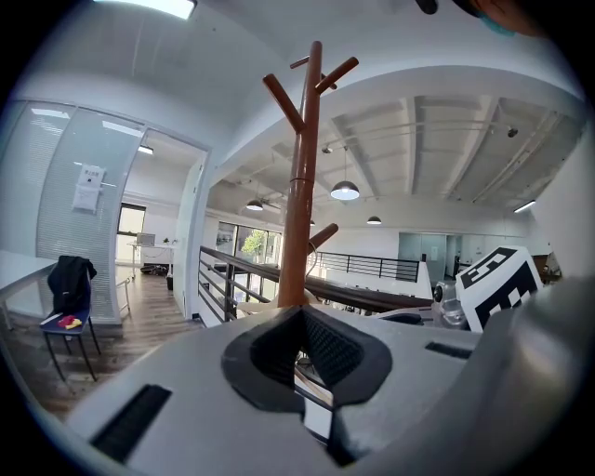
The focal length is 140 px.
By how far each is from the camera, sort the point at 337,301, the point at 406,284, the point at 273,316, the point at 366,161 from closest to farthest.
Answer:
1. the point at 273,316
2. the point at 337,301
3. the point at 366,161
4. the point at 406,284

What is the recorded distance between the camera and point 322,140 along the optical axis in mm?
2768

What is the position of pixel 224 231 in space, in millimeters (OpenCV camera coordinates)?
(-2803, -168, 4954)

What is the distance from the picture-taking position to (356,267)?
553.9 centimetres

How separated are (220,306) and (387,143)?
4.218 meters

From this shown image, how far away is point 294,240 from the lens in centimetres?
16.3

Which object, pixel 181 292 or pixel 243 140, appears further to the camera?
pixel 181 292

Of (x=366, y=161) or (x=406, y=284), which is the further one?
(x=406, y=284)

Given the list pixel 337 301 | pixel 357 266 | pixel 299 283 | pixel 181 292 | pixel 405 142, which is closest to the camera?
pixel 299 283

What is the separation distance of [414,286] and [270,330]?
6.059 m

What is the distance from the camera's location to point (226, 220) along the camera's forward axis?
15.607 ft

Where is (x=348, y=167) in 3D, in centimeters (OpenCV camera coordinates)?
(139.0, -193.2, 360.0)

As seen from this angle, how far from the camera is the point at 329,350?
7.1cm

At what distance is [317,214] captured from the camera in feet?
21.680

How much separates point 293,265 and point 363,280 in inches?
237.87

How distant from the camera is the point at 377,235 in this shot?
5149mm

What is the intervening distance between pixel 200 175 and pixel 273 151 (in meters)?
1.982

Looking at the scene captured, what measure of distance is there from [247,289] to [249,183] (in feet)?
14.629

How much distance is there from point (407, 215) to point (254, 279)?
21.401 feet

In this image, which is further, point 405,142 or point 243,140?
point 405,142

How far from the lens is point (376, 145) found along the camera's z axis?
8.709 ft

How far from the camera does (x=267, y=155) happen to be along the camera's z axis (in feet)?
10.493

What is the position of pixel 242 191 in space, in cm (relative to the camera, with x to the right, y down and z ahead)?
(-212.2, -167.5, 494.5)
